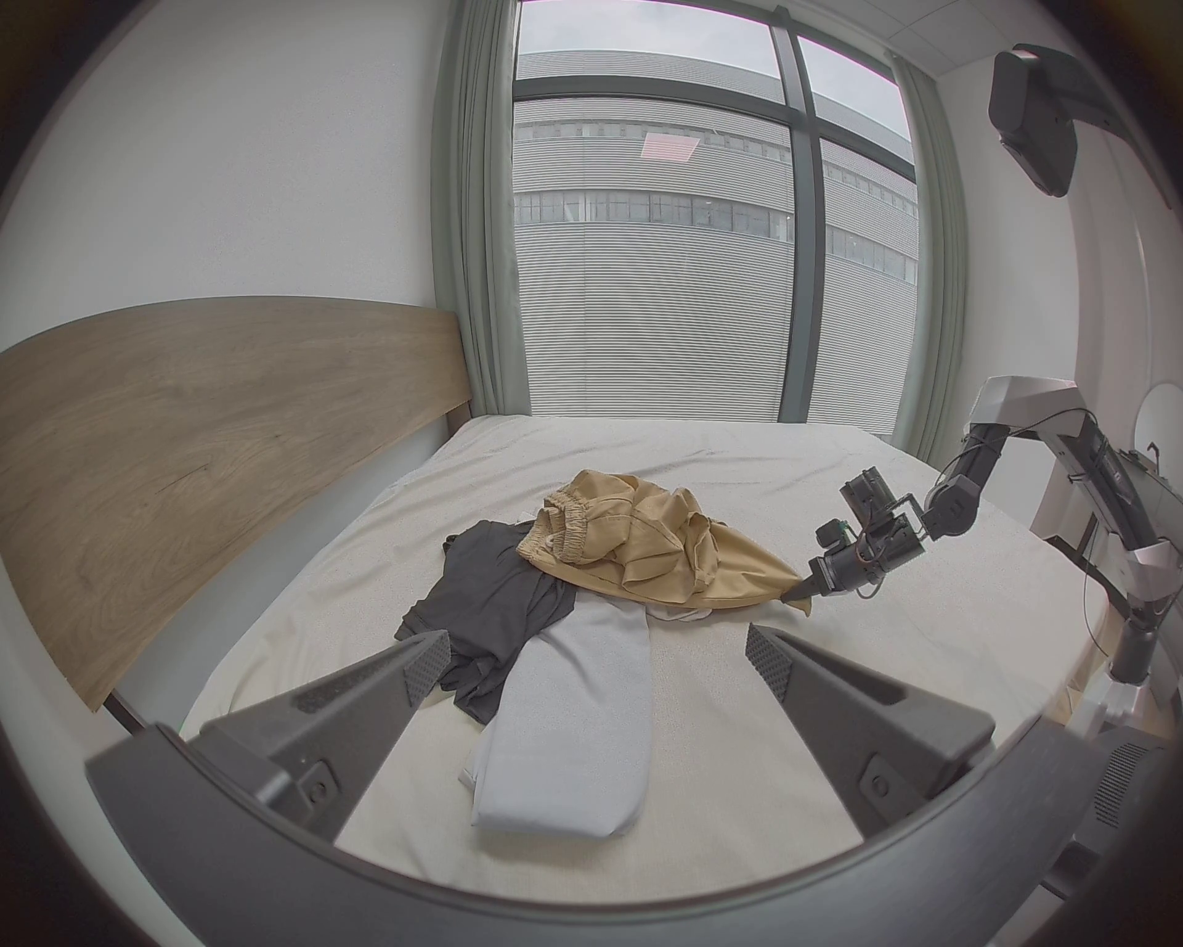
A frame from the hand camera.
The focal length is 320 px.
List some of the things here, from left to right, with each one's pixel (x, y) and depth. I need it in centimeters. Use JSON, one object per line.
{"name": "black cloth garment", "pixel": [490, 600], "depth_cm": 37.8}
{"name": "light gray folded pants", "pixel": [565, 749], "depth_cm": 23.6}

